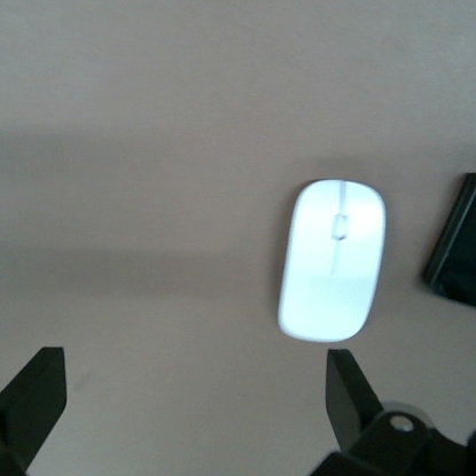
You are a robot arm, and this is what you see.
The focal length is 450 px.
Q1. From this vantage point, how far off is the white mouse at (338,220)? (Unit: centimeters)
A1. 27.3cm

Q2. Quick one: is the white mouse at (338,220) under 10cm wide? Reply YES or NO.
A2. YES

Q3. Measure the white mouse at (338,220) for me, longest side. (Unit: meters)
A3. 0.107m

